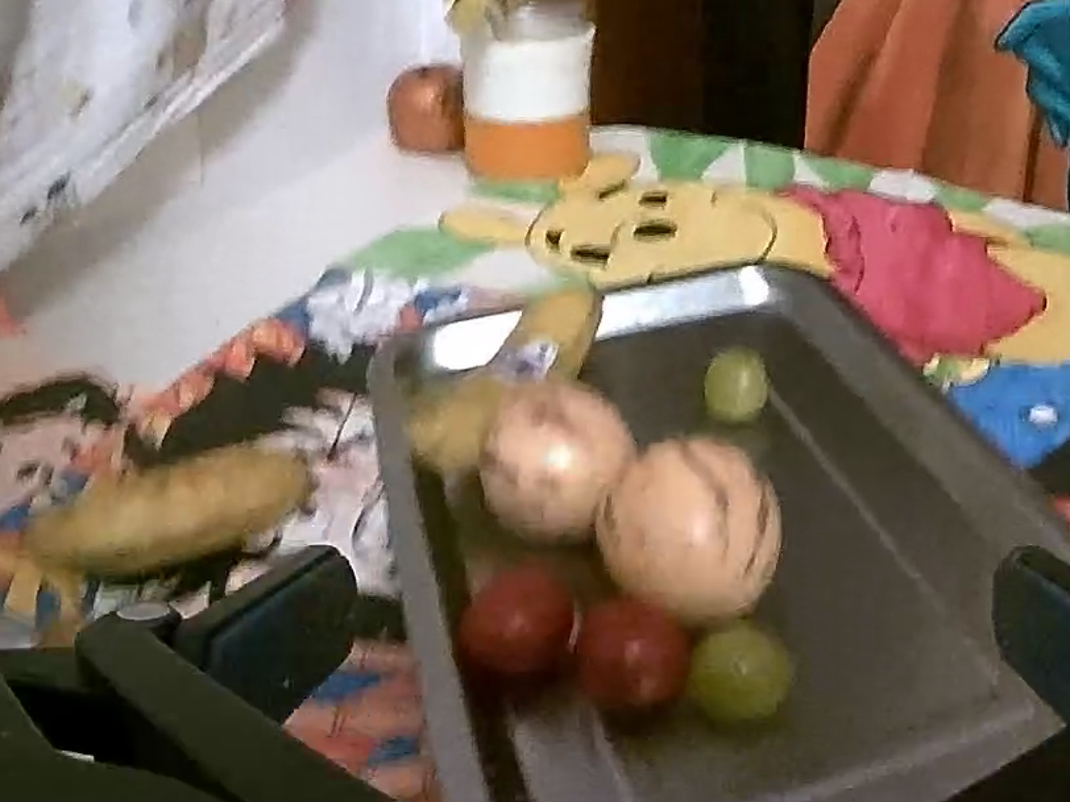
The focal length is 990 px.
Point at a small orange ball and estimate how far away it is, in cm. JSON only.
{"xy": [427, 107], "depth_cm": 60.9}
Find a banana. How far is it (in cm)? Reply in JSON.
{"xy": [559, 331], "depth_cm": 36.9}
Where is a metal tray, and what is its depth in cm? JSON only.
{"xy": [908, 465], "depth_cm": 33.5}
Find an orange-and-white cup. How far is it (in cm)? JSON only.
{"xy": [529, 100], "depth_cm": 55.5}
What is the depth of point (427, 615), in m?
0.26
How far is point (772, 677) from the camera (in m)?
0.23
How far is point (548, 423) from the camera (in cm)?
28.6
